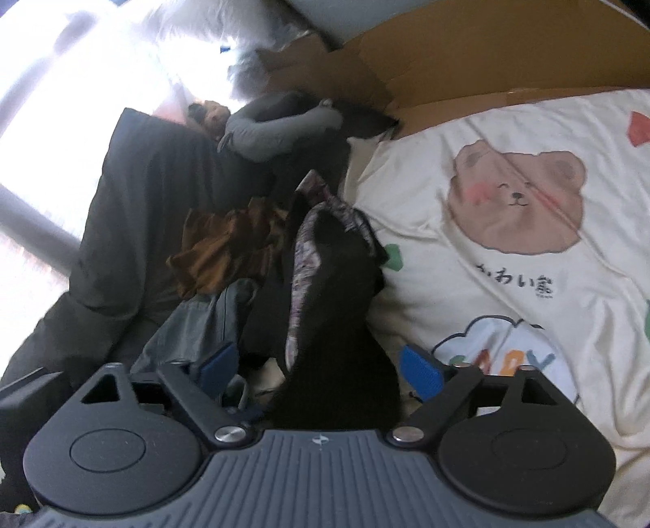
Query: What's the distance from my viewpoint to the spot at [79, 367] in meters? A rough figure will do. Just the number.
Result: 0.52
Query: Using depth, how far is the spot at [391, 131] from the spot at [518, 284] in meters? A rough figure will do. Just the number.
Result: 0.47
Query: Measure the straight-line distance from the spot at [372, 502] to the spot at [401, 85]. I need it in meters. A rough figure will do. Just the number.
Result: 0.73
